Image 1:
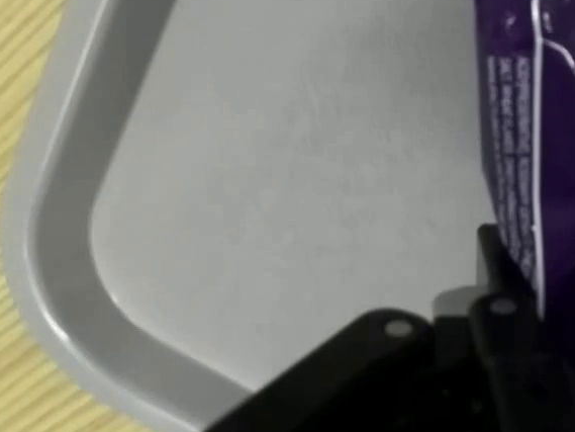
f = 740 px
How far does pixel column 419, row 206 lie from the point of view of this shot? Approximately 207 millimeters.
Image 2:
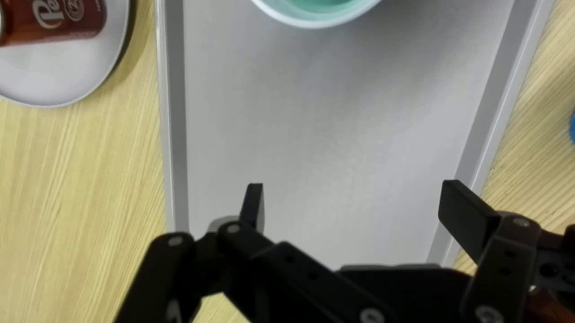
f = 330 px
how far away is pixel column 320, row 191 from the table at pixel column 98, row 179 Approximately 269 millimeters.
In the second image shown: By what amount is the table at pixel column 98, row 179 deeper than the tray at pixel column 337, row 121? Estimated 92 millimeters.
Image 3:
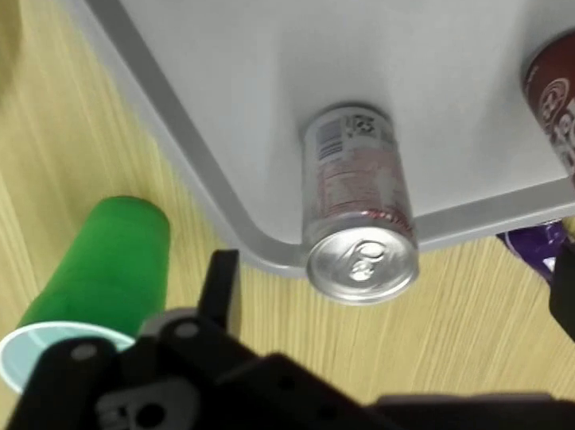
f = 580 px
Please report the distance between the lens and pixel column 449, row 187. The depth is 375 millimeters.
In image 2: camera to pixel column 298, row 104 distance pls Depth: 305 millimeters.
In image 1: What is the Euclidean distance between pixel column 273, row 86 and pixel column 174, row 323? Somewhere around 88 millimeters.
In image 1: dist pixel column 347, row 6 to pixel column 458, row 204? About 62 millimeters, straight-line.
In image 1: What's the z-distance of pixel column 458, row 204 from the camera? Somewhere near 203 millimeters.
